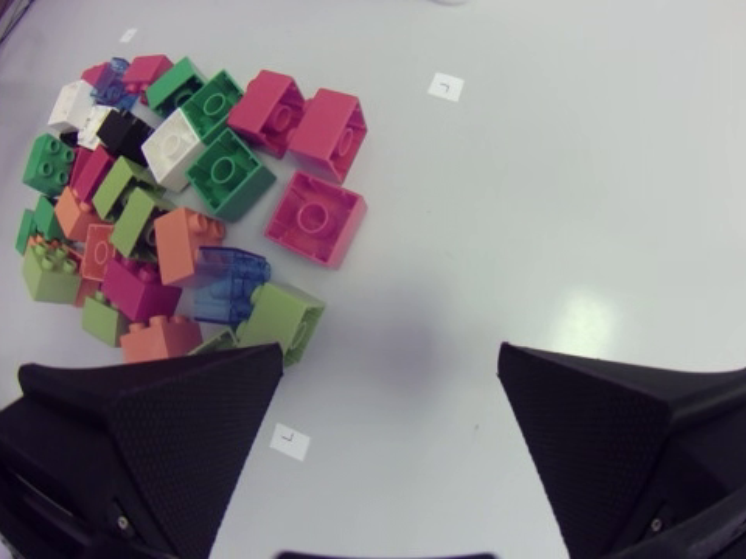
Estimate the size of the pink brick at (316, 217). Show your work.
True size ≈ 3.3 cm
Edges: (298, 254), (333, 184)
Apparent size = √((333 - 298)² + (254 - 184)²) = 78 px
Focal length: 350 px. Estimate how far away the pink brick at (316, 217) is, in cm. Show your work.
Depth = focal length × true size / apparent size = 350 × 3.3 / 78 = 14.8 cm
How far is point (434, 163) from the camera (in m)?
0.162
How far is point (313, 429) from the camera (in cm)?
15.2
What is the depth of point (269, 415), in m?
0.154
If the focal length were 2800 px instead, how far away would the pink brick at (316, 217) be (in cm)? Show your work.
Depth = focal length × true size / apparent size = 2800 × 3.3 / 78 = 118.5 cm
